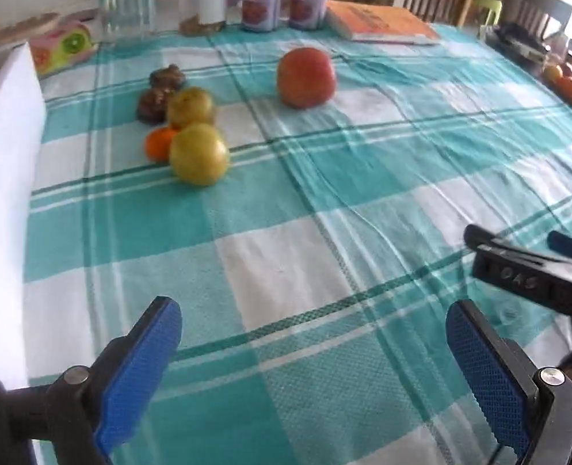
From where this photo was taken, how far away is the orange book @ x=382, y=24 in cm? Roughly is fine. Say it as you would aloud. Answer: Fifty-five centimetres
Camera-to-spot at pixel x=361, y=57 range in cm? Roughly is fine. Say it as you would aloud. Answer: Forty-nine centimetres
What's the camera depth reading for the spot at pixel x=395, y=316 in cm? Roughly is fine. Say it as you would aloud. Answer: Twenty-three centimetres
Would you say the spot at pixel x=546, y=143 or the spot at pixel x=130, y=464 is farther from the camera? Answer: The spot at pixel x=546, y=143
What depth does the camera see the spot at pixel x=130, y=306 at in cm? Roughly is fine. Say it as you would aloud. Answer: Twenty-two centimetres
Camera-to-spot at pixel x=243, y=106 range in cm? Roughly is fine. Say it as you would aloud. Answer: Thirty-seven centimetres
Tell me the distance between the camera and the spot at pixel x=282, y=121. Measure in cm. Roughly is fine. Say it as you would aloud. Answer: Thirty-six centimetres
Estimate the distance that separates the spot at pixel x=546, y=143 and the spot at pixel x=361, y=57. Measure in cm. Roughly is fine. Say it as you would aloud. Answer: Thirty-one centimetres
